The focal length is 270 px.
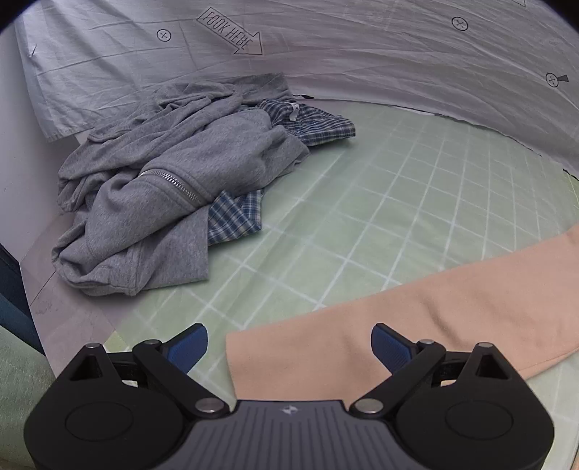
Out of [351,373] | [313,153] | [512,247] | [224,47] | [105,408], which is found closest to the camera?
[105,408]

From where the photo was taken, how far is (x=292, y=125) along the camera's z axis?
363 mm

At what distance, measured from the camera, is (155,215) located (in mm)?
210

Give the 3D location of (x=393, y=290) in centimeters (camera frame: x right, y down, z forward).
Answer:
(8.1, 2.2, 19.9)

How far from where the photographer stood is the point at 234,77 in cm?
42.3

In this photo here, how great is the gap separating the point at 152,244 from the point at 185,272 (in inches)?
1.75

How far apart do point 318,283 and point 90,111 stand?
399 millimetres

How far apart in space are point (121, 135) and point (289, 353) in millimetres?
312

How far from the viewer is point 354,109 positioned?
0.402m

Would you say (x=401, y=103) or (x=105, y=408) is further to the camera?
(x=401, y=103)

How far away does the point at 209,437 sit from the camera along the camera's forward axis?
0.049 metres

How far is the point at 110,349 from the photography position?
195 mm

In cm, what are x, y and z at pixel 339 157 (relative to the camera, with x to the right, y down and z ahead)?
(6.3, -13.0, 31.2)

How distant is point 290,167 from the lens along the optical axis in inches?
11.83

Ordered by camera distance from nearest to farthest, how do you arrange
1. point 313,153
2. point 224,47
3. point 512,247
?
point 512,247 < point 313,153 < point 224,47

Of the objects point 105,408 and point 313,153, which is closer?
point 105,408

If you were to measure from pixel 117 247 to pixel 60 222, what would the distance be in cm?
27.4

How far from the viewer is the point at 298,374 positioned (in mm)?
173

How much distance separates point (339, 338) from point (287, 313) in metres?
0.043

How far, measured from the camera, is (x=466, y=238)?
22.0cm

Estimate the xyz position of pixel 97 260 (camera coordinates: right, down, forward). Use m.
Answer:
(-0.181, -0.003, 0.209)

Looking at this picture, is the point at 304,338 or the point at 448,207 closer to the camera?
the point at 304,338

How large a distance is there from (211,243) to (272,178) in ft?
0.338
